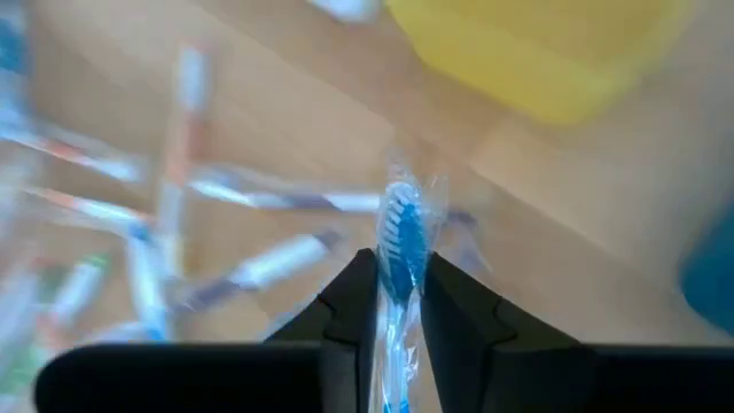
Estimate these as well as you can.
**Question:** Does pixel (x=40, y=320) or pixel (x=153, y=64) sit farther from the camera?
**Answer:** pixel (x=153, y=64)

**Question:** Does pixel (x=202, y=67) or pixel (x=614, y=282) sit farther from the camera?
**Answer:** pixel (x=202, y=67)

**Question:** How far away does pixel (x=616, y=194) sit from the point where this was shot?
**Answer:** Pixel (x=616, y=194) sits about 18.4 cm away.

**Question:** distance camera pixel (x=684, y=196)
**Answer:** Roughly 17.6 cm from the viewpoint.

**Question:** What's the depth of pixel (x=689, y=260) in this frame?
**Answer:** Maybe 16.9 cm.

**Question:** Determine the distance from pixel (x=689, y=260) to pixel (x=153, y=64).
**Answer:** Best guess: 37.9 cm.

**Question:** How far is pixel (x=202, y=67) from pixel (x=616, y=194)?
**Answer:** Close to 28.8 cm.

